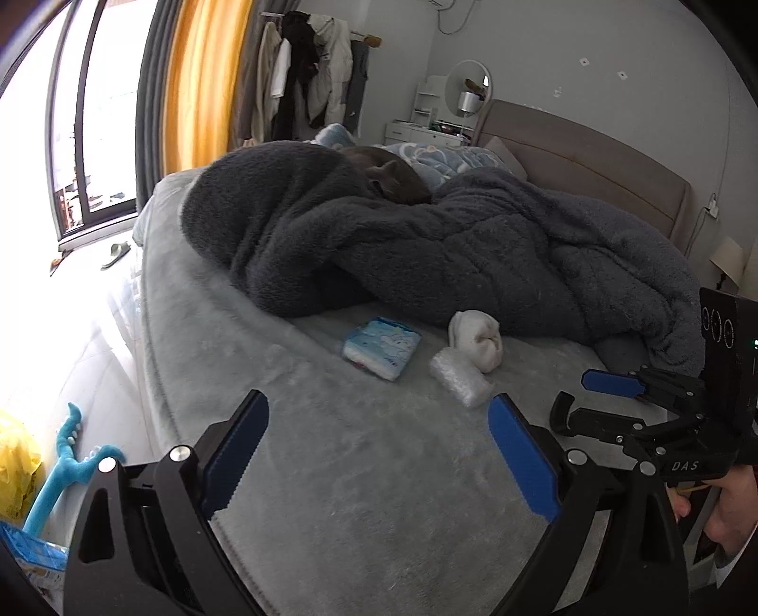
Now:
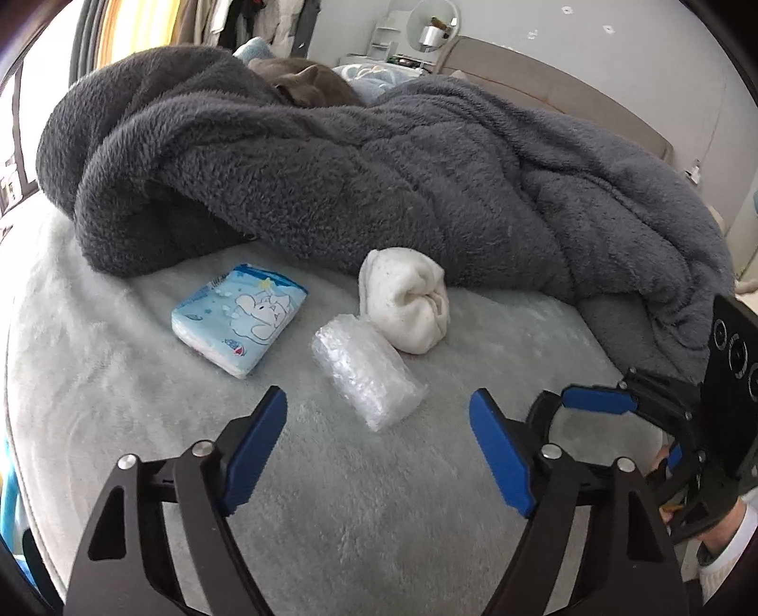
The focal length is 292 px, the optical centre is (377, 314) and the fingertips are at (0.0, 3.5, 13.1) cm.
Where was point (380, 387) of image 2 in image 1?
[470, 382]
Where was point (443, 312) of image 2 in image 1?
[499, 348]
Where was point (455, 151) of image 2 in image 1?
[503, 241]
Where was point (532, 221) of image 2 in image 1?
[556, 287]
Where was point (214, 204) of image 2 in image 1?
[369, 279]
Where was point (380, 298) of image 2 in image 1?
[465, 338]
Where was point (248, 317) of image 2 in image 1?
[392, 347]
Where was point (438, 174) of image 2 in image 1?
[493, 260]
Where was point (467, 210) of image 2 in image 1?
[512, 284]
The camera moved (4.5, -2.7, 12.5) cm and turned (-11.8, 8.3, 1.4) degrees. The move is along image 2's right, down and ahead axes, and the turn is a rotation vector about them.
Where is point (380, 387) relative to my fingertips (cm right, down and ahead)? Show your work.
In image 1: (470, 382)
Lens distortion: too large to triangulate
Depth ~ 13.6 cm
Right of the camera = (x - centre x) * depth / focal length = (380 - 377) * 13.6 / 292 = 0.1 cm
Down from the camera = (y - centre y) * depth / focal length = (387 - 314) * 13.6 / 292 = 3.4 cm
Offset = (right, down, depth) - fingertips = (0.1, 3.4, 13.6) - (0.0, 3.5, 13.1) = (0.1, -0.1, 0.5) cm
Between the fingers? maybe
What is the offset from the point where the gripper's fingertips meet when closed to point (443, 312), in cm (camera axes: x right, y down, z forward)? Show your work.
In image 1: (499, 348)
Lens distortion: too large to triangulate
Depth ~ 18.4 cm
Right of the camera = (x - centre x) * depth / focal length = (443 - 377) * 18.4 / 292 = 4.2 cm
Down from the camera = (y - centre y) * depth / focal length = (312 - 314) * 18.4 / 292 = -0.1 cm
Offset = (right, down, depth) - fingertips = (4.2, -0.1, 18.4) - (0.0, 3.5, 13.1) = (4.2, -3.6, 5.3) cm
Between the fingers? no
